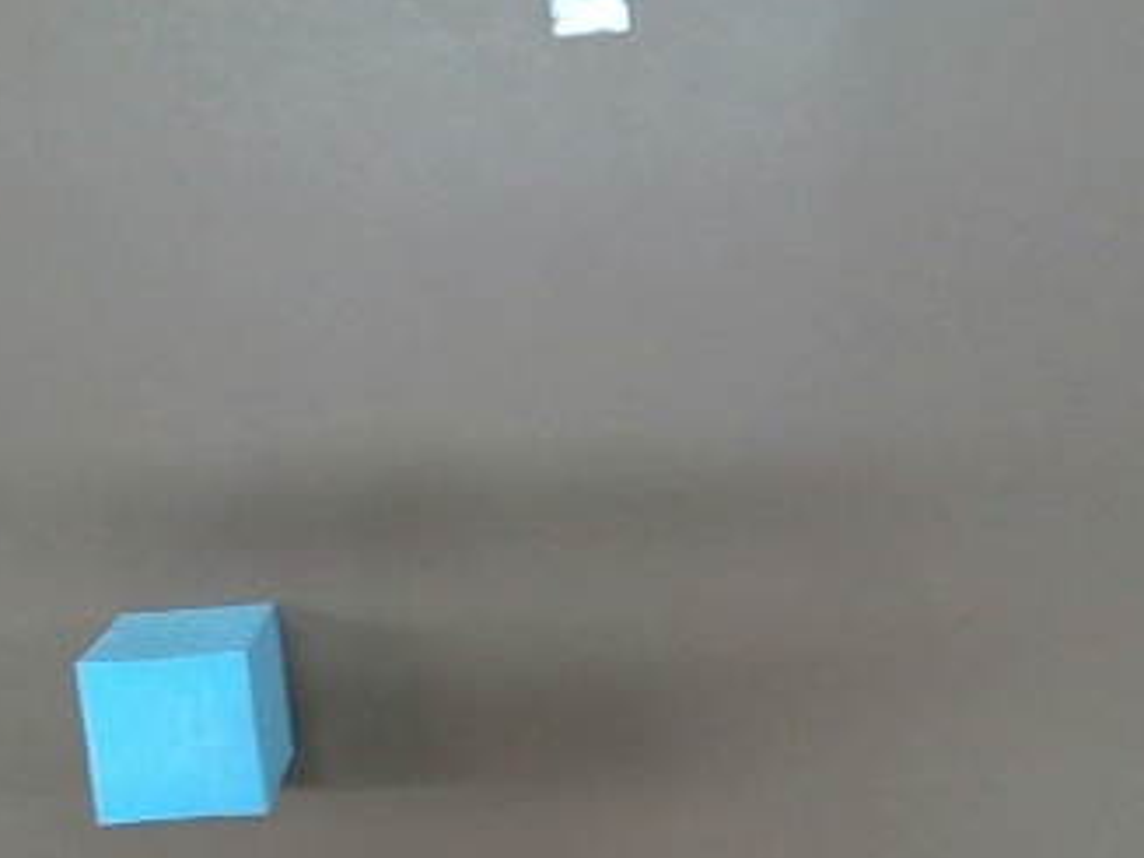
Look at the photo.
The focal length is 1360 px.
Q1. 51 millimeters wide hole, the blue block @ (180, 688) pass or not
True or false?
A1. false

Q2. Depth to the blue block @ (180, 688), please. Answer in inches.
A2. The estimated depth of the blue block @ (180, 688) from the camera is 19 inches.

